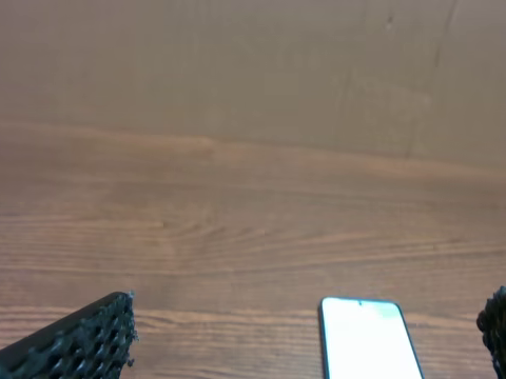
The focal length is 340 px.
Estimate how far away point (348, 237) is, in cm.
41.3
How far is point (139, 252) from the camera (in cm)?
34.2
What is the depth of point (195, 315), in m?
0.288
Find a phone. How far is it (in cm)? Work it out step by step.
Position in the image: (367, 345)
Opposite edges: (322, 337), (409, 337)
Size in pixels = 409 - 322 = 87 px
Real size ≈ 7.6 cm
Distance = focal length · real size / size in pixels = 340 · 7.6 / 87 = 29.7 cm
